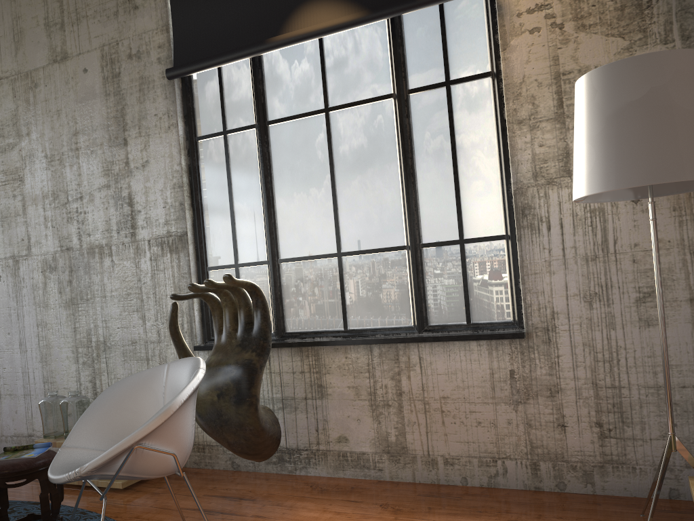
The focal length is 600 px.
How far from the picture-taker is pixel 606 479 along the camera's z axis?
11.5 feet

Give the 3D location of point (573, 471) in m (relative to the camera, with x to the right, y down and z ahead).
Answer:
(1.35, 1.14, 3.59)

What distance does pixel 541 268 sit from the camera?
3.62 metres

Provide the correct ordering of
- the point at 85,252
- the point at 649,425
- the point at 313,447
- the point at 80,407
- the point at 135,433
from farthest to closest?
1. the point at 85,252
2. the point at 80,407
3. the point at 313,447
4. the point at 649,425
5. the point at 135,433

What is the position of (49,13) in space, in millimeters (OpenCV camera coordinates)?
(-2611, -2341, 5277)

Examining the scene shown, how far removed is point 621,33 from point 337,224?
2.10 metres

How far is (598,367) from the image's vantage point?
351cm

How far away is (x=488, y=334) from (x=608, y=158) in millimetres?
1408

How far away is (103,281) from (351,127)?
2.54m

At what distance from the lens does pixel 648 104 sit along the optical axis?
255cm

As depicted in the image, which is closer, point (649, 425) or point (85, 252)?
point (649, 425)

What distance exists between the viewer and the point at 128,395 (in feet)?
11.3

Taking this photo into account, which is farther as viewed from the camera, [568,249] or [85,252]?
[85,252]

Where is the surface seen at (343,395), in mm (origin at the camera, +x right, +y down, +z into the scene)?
(-21, 807, 4208)

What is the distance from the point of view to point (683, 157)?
2.51 m

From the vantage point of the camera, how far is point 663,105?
254cm

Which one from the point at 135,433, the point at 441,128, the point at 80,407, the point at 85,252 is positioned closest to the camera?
the point at 135,433

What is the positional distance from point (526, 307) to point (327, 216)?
1.54 meters

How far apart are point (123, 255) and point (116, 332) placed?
0.66 metres

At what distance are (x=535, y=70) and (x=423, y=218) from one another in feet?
3.71

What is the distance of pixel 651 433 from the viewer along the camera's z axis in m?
3.40

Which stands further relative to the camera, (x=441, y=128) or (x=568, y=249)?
(x=441, y=128)

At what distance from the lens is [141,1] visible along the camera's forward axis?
484 cm
